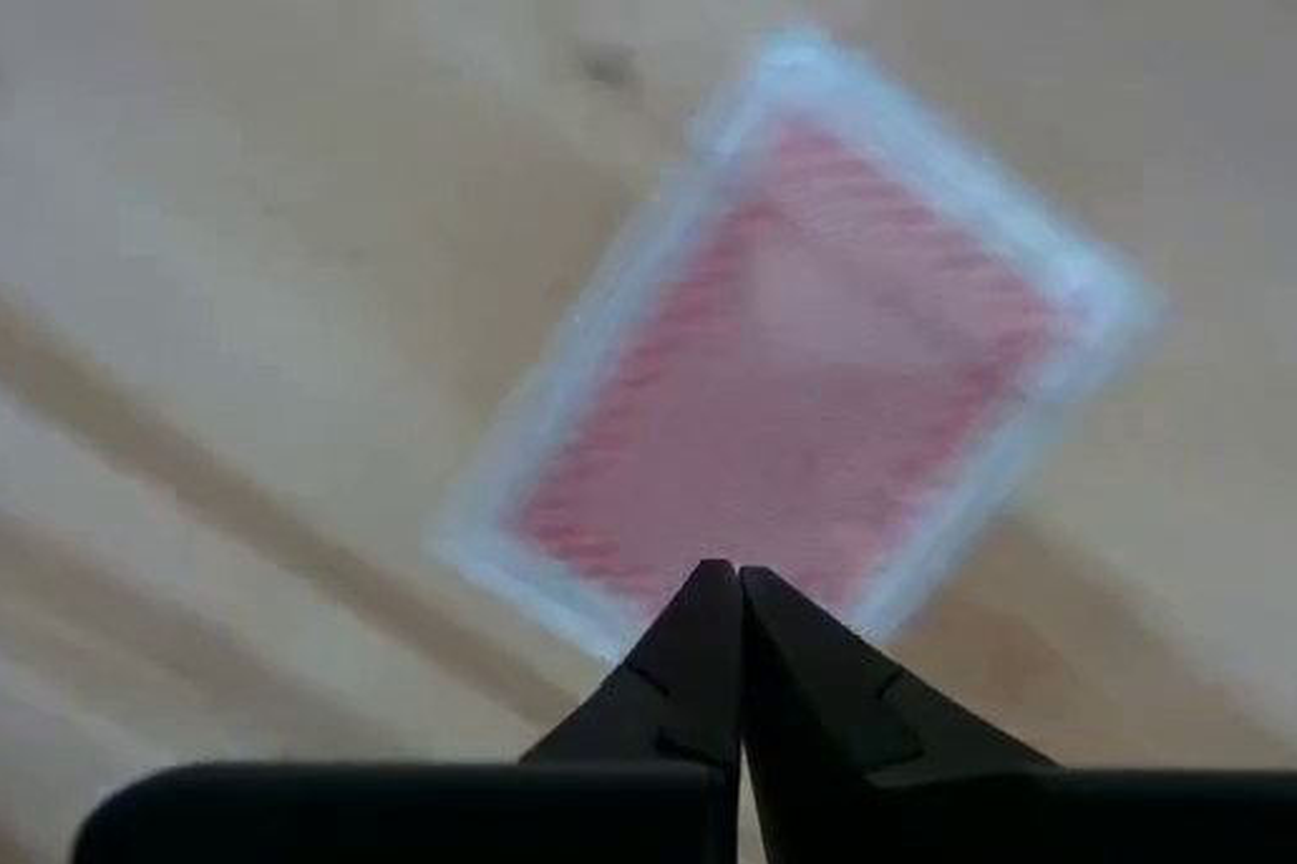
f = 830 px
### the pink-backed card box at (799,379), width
104 millimeters

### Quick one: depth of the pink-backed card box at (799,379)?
132 millimeters

